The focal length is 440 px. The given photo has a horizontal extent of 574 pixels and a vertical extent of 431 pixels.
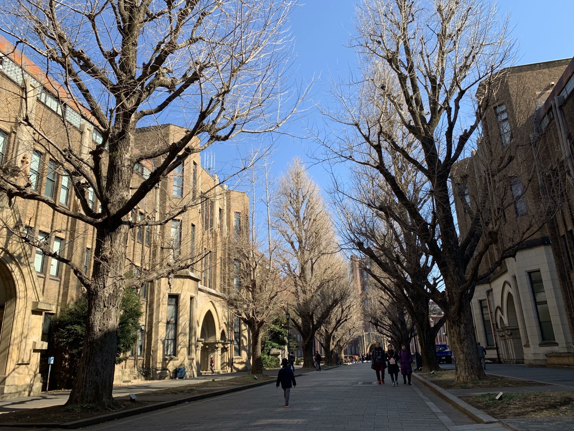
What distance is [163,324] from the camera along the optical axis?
26031 millimetres

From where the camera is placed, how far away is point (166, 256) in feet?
41.1

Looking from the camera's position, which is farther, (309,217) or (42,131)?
(309,217)

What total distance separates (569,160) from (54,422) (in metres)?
19.9

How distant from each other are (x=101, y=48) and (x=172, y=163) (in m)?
2.93

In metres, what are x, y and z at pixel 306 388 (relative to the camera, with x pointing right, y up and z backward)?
(0.73, -6.39, -16.06)

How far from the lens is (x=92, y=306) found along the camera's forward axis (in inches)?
372

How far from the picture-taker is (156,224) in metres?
10.5

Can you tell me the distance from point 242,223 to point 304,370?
16.0 metres

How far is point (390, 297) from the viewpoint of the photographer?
97.6 feet

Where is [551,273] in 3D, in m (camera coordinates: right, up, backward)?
(14.15, -3.08, -23.31)

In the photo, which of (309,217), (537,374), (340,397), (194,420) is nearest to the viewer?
(194,420)

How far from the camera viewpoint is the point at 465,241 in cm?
1370

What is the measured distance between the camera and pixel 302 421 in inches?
310

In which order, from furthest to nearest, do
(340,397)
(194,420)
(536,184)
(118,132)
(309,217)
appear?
(309,217)
(536,184)
(340,397)
(118,132)
(194,420)

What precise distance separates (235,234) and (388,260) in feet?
36.5

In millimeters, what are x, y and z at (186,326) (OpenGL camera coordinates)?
(-6343, -7026, -27625)

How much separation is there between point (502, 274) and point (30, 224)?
90.9 feet

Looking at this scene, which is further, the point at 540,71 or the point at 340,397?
the point at 540,71

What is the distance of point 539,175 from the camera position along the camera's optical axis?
40.1 feet

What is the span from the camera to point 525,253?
24688 millimetres

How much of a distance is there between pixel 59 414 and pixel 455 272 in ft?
36.4

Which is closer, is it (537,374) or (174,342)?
(537,374)
